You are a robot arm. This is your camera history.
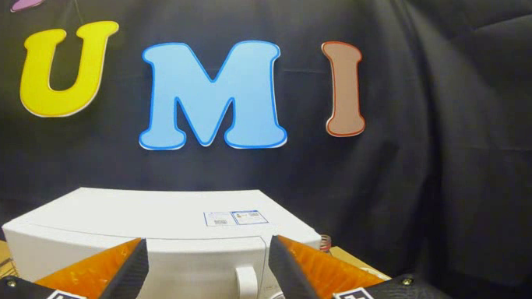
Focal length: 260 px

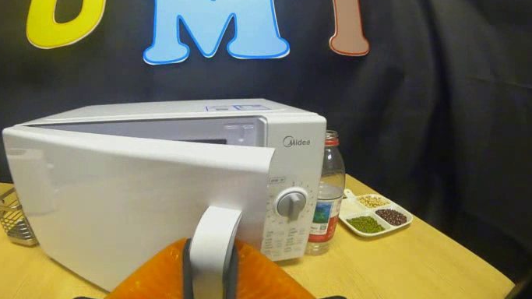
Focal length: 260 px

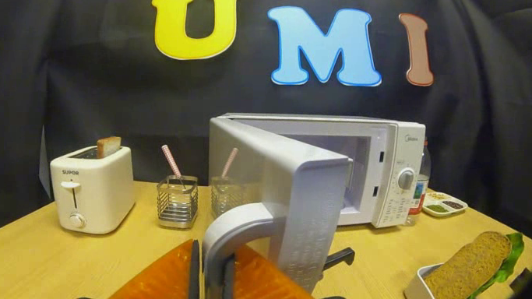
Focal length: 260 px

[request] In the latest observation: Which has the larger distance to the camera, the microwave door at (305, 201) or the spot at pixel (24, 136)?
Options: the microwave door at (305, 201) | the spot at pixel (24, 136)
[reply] the spot at pixel (24, 136)
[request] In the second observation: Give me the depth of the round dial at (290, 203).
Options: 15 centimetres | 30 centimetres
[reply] 30 centimetres
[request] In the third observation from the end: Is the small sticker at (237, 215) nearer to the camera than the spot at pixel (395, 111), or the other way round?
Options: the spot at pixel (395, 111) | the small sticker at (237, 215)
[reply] the small sticker at (237, 215)
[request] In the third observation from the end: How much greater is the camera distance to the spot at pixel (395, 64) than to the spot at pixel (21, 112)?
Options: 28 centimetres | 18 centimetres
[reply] 28 centimetres
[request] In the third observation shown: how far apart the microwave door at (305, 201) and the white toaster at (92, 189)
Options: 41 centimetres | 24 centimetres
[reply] 41 centimetres
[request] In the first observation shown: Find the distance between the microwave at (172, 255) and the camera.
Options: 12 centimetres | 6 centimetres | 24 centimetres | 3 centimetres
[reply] 24 centimetres
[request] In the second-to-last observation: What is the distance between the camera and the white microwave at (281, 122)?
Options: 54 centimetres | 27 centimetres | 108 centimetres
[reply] 27 centimetres
